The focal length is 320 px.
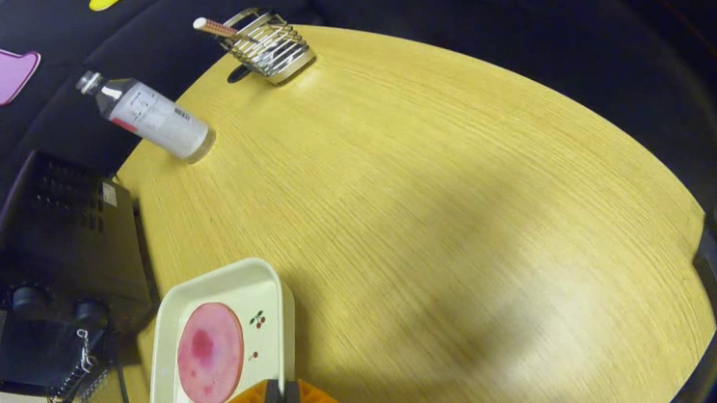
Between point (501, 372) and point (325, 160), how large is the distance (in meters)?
0.224

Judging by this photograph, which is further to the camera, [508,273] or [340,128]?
[340,128]

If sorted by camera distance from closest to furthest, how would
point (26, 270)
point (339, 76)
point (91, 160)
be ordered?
point (26, 270) < point (339, 76) < point (91, 160)

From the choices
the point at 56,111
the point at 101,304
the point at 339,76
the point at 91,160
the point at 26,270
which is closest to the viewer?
the point at 26,270

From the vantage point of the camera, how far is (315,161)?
27.3cm

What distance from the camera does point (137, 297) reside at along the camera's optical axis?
0.241 m

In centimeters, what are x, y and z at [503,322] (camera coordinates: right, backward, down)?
(8.9, -15.8, 7.3)

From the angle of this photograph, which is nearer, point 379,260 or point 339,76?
point 379,260

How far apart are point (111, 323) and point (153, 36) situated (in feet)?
2.251

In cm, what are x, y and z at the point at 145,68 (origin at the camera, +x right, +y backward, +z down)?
(-44.2, -54.1, -38.1)

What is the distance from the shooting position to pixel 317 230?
0.776 feet

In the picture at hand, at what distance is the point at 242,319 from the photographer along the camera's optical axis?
177mm

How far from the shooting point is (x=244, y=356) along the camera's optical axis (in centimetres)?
15.9

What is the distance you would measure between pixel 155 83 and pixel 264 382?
0.748 m

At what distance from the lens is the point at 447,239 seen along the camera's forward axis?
0.643 feet

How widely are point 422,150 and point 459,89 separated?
8.3 cm

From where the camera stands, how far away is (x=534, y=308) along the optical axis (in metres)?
0.154

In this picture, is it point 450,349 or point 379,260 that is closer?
point 450,349

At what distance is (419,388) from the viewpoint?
153mm

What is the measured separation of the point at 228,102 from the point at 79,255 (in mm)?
302

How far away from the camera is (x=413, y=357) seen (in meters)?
0.165

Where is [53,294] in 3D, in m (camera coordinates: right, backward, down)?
(-0.256, -0.163, 0.078)

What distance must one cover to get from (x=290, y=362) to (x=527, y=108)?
0.865ft
